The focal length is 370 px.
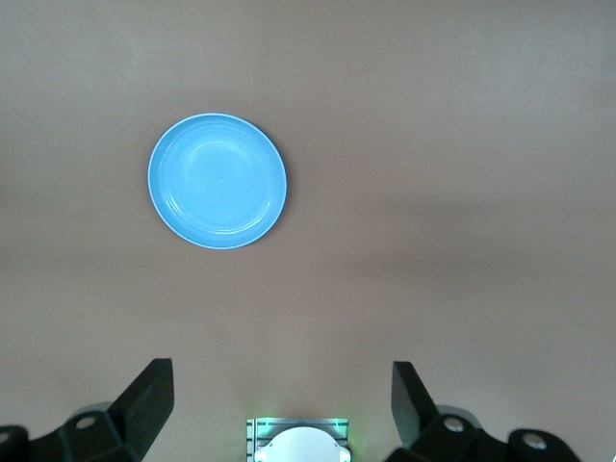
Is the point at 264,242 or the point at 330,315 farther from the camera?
the point at 330,315

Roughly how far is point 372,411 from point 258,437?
22.4cm

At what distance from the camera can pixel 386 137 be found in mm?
551

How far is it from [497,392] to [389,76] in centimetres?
59.9

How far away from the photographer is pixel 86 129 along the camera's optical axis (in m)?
0.531

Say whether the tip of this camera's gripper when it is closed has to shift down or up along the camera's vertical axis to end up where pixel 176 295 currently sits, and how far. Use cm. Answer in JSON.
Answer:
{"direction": "down", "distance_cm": 4.3}

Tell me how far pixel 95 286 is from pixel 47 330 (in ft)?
0.407

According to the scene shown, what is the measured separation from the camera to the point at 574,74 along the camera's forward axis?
0.534m

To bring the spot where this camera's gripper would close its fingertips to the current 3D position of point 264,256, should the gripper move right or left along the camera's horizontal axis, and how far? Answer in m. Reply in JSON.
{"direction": "left", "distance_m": 0.063}

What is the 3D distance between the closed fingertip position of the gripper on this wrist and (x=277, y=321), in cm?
48.2

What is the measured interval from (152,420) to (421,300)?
56.1 cm

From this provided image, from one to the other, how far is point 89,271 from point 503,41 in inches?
28.08

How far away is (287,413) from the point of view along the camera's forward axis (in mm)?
695

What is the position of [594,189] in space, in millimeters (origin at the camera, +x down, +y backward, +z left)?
(-69, -586, -451)

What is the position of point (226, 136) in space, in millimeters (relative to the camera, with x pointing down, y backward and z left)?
(-139, -537, 121)

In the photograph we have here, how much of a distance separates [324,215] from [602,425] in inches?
27.42

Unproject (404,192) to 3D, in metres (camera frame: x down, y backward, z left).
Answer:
(-0.061, -0.576, -0.146)

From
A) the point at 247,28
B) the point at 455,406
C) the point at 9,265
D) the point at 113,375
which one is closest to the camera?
the point at 247,28

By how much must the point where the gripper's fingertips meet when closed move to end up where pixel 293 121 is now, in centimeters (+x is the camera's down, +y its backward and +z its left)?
(-22.0, -37.5, 1.4)

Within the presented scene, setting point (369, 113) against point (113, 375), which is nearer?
point (369, 113)

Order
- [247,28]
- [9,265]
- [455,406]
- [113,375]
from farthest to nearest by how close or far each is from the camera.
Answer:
1. [455,406]
2. [113,375]
3. [9,265]
4. [247,28]

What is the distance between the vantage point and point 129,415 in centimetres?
11.4

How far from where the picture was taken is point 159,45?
0.503 meters

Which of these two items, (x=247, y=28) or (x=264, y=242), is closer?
(x=247, y=28)

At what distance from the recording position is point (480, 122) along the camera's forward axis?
0.550m

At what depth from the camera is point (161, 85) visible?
1.698ft

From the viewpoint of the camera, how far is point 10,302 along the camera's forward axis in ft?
1.988
